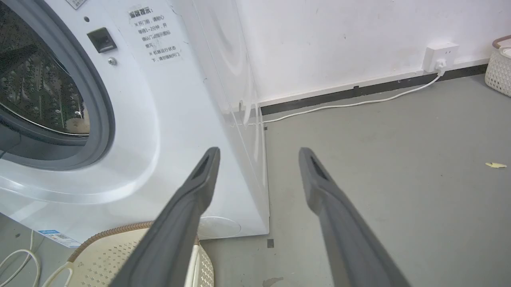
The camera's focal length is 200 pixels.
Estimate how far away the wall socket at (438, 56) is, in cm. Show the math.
Actual size: about 10.9 cm
Edges: (425, 54), (454, 60)
Size in the image = sqrt((454 - 425)^2 + (60 - 54)^2) = 30 px
Distance = focal length * actual size / size in the image = 200 * 10.9 / 30 = 72.7 cm
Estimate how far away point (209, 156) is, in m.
0.099
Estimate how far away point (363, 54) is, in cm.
69.6
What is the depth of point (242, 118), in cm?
36.8
